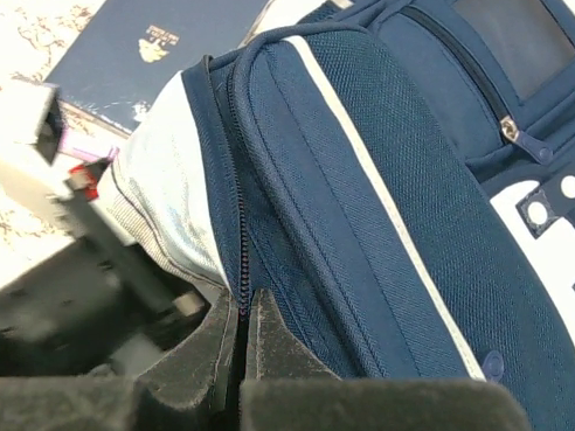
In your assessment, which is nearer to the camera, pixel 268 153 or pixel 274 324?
pixel 274 324

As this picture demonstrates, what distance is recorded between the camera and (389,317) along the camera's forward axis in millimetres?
167

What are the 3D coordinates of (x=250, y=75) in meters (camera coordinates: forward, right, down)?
(0.174, -0.014, -0.052)

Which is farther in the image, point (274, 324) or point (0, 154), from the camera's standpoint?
point (0, 154)

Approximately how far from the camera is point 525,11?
318 mm

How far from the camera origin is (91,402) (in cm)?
3.4

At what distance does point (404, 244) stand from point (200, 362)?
4.70 inches

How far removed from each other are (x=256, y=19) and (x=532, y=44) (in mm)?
262

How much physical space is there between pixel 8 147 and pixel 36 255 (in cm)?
22.5

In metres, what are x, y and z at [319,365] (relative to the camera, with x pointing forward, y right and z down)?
(0.084, 0.006, 0.028)

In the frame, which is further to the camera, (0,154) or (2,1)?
(2,1)

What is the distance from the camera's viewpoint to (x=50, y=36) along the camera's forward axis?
1.570 feet

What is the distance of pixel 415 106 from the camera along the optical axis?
0.699 feet

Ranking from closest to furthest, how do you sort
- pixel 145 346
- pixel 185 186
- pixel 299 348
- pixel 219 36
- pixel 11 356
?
1. pixel 299 348
2. pixel 185 186
3. pixel 11 356
4. pixel 145 346
5. pixel 219 36

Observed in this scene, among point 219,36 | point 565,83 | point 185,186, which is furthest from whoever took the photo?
point 219,36

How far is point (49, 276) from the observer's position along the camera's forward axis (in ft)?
0.642

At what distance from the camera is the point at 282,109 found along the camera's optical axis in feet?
0.582

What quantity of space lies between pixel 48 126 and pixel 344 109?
15.6 centimetres

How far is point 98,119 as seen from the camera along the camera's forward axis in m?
0.433

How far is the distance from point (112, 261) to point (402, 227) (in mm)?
124

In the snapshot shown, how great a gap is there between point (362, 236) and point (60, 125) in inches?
7.35

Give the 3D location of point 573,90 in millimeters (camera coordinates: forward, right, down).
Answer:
(317, 192, -84)

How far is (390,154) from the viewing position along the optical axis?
0.648ft
